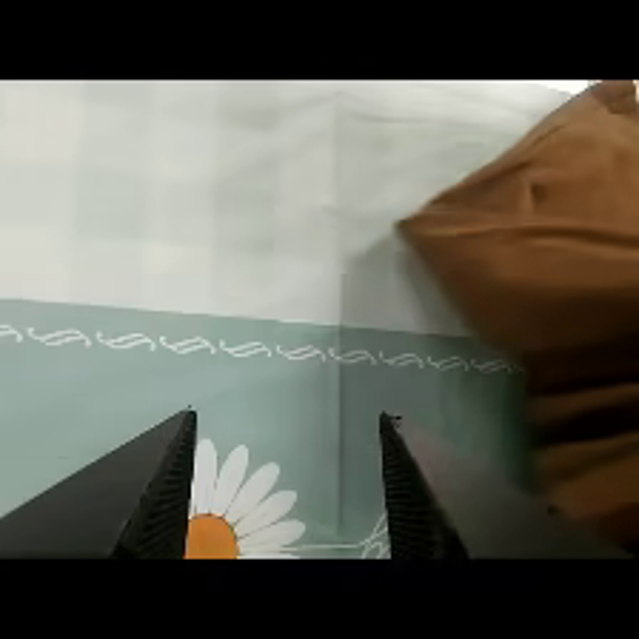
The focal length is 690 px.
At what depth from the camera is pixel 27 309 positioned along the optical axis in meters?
0.360

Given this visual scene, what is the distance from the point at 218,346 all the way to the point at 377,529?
146 mm

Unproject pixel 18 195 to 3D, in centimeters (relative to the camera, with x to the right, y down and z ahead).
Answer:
(-14.9, -7.2, 36.6)

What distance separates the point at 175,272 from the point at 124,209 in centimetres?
4.5

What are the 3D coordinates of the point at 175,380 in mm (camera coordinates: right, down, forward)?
(-68, 28, 382)

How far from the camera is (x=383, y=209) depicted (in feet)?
1.468

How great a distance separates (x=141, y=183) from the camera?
0.391 metres

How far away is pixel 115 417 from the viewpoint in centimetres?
36.8

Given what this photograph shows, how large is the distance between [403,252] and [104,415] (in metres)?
0.214

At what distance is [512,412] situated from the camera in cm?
46.2

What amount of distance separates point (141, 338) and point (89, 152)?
10.8 cm

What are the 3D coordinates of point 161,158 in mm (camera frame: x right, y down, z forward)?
(-79, -100, 398)

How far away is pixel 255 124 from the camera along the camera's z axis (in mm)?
423

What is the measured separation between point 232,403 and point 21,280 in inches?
5.18

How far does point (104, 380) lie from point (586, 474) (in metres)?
0.290

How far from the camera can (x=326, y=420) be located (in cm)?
41.2

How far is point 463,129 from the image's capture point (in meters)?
0.480

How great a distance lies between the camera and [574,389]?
0.432m
